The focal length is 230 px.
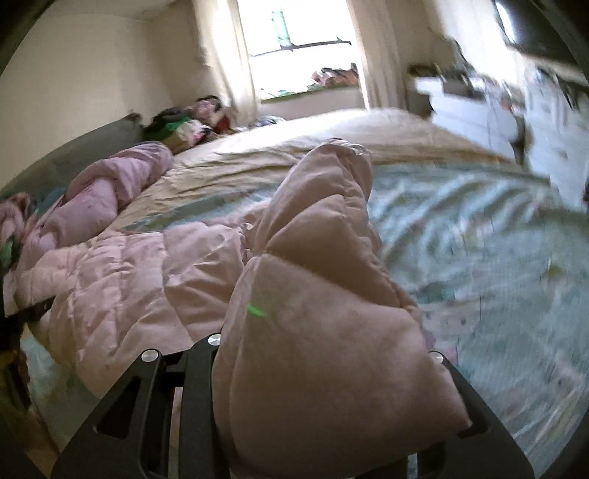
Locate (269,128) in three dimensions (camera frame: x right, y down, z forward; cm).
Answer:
(-15.8, -75.6, 136.9)

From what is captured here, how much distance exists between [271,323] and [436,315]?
0.665 feet

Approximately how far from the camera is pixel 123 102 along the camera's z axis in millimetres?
1480

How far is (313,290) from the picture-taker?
0.074 m

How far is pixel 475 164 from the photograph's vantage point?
408 millimetres

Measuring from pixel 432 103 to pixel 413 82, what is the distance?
472mm

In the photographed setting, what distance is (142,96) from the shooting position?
1.730 m

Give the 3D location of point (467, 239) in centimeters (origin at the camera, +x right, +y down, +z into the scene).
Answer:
(24.4, -0.3, 24.8)

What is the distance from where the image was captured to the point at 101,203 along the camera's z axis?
688 millimetres

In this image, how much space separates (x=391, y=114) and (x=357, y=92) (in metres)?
1.484

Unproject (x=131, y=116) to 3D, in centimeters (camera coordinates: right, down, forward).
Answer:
(-155.1, -119.7, 150.0)

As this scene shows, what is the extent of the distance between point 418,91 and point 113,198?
2.796 meters

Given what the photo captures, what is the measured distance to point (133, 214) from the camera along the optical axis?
28.51 inches

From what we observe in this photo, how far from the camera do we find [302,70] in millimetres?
2454

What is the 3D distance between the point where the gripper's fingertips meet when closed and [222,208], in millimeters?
451

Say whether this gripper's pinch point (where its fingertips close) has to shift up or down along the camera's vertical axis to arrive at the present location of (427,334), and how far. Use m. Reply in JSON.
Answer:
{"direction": "down", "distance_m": 0.052}

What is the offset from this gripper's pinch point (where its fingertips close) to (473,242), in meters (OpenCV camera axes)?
(0.248, -0.036, 0.111)

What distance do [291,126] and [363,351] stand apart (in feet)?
4.485

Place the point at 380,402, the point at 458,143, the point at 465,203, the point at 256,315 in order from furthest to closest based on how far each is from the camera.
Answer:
1. the point at 458,143
2. the point at 465,203
3. the point at 256,315
4. the point at 380,402

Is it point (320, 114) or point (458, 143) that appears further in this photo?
point (320, 114)

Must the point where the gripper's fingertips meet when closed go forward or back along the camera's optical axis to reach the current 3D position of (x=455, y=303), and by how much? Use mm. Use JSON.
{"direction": "forward", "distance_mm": 59}

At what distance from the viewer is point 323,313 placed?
0.217 ft

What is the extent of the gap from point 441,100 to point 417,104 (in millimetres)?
790

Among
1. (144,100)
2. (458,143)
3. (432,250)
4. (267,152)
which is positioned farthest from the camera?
(144,100)

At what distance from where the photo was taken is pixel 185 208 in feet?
1.865

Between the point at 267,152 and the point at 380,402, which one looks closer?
the point at 380,402

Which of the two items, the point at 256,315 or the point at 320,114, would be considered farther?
the point at 320,114
